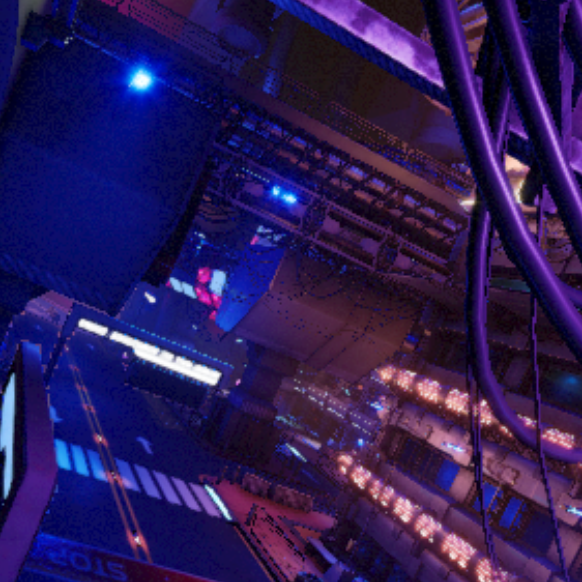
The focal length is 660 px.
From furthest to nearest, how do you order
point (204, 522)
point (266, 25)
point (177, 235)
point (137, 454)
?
point (266, 25), point (137, 454), point (204, 522), point (177, 235)

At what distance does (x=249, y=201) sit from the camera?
36422mm

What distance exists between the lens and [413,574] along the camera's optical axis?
2496 centimetres

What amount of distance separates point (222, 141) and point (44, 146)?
790 inches

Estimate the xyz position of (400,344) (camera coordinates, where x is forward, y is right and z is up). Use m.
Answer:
(44.49, 6.74, -3.75)

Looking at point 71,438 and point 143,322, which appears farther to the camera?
point 143,322

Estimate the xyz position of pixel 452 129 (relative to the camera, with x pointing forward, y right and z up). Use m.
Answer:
(75.88, 16.22, 16.52)

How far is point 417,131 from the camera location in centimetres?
7655

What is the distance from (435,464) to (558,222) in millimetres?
10285

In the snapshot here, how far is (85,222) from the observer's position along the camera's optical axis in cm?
1797

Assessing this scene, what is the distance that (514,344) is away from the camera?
2596 cm

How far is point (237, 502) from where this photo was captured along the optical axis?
32.7 m

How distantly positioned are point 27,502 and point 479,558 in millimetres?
20428

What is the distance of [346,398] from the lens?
67709 mm

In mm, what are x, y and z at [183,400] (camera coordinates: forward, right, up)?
(19927, -3412, -3443)

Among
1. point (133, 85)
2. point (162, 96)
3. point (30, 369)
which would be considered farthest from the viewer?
point (162, 96)

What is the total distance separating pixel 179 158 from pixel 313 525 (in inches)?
944

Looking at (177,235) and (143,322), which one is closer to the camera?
(177,235)

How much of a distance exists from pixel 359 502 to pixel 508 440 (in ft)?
27.4

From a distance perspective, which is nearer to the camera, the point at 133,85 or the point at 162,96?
the point at 133,85

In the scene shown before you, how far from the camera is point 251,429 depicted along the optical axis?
44230mm

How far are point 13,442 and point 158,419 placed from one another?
40432 millimetres

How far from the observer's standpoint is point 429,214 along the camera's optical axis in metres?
39.2
